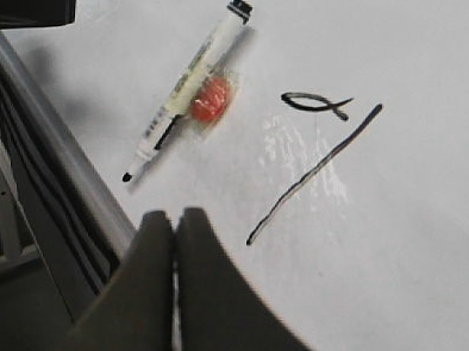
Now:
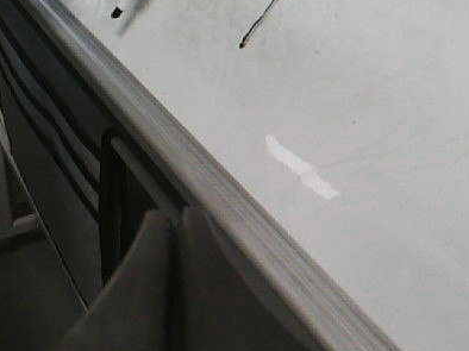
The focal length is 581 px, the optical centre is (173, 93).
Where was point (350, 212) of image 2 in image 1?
out of view
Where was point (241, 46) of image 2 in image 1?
[247, 244]
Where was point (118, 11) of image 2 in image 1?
[128, 175]
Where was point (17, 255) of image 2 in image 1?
[25, 281]
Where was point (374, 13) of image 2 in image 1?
[373, 249]
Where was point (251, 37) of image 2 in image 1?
[258, 236]
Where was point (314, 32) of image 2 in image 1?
[317, 252]
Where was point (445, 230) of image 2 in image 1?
out of view
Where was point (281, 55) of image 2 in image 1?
[286, 266]
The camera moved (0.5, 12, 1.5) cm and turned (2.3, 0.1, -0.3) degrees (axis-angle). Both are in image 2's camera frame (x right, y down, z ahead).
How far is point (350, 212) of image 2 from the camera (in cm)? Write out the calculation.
In image 1: out of view, so can't triangulate
Depth ≈ 22.8 cm
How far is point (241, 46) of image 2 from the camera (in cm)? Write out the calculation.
In image 1: (247, 244)
Lens distortion: small
Without the rotation = (247, 244) rotated by (-2.3, -0.1, 0.3) degrees = (246, 270)
Disparity in y = 270 − 46 = 224 px
Pixels from centre = 270 − 93 = 177 px
Depth = (focal length × move down − pixels from centre × move ahead) / disparity = (581 × 12 − 177 × 1.5) / 224 = (6972 − 265.5) / 224 = 6706.5 / 224 = 29.9 cm
